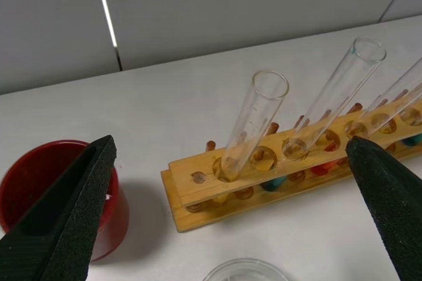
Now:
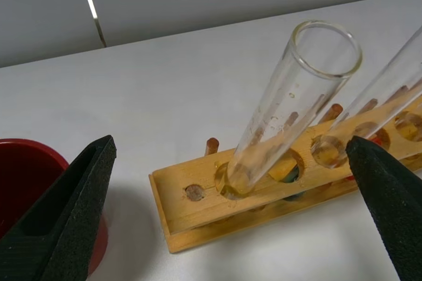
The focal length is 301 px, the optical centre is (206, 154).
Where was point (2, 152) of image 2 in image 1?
[60, 150]
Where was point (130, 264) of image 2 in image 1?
[146, 240]
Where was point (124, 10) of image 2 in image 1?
[139, 41]
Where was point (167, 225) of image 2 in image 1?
[179, 200]
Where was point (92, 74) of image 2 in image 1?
[113, 92]
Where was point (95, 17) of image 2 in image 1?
[115, 46]
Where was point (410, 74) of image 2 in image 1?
[335, 96]
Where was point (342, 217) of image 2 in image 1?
[314, 205]
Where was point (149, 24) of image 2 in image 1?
[158, 52]
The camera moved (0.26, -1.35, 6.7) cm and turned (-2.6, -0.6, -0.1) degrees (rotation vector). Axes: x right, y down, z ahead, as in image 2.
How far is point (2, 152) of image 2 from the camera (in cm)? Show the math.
In image 1: (60, 150)
Lens distortion: small
Without the rotation = (60, 150) rotated by (2.6, 0.6, 0.1) degrees = (64, 136)
Parallax in x = 64 - 2 = 62 px
Pixels from centre = 64 - 206 = -142 px
Depth = (focal length * move right - pixels from centre * move ahead) / parallax = (301 * 0.26 - (-142) * 6.7) / 62 = (78.26 - (-951.4)) / 62 = 1029.66 / 62 = 16.6 cm
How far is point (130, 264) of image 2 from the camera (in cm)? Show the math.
In image 1: (146, 240)
Lens distortion: small
Without the rotation = (146, 240) rotated by (2.6, 0.6, 0.1) degrees = (150, 225)
Parallax in y = 225 - 264 = -39 px
Pixels from centre = 225 - 154 = 71 px
Depth = (focal length * move down - pixels from centre * move ahead) / parallax = (301 * (-1.35) - 71 * 6.7) / (-39) = (-406.35 - 475.7) / (-39) = -882.05 / (-39) = 22.6 cm
